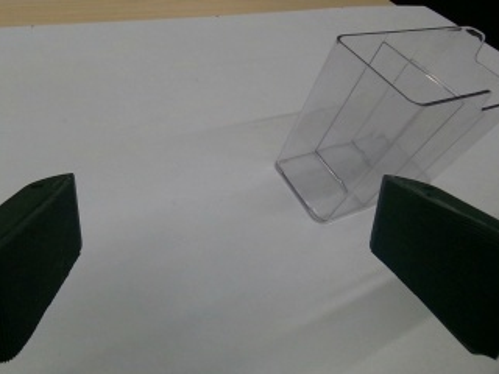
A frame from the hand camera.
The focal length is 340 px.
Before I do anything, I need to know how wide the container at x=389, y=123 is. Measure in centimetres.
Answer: Approximately 16.5 cm.
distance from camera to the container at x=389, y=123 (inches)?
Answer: Approximately 6.6 in.
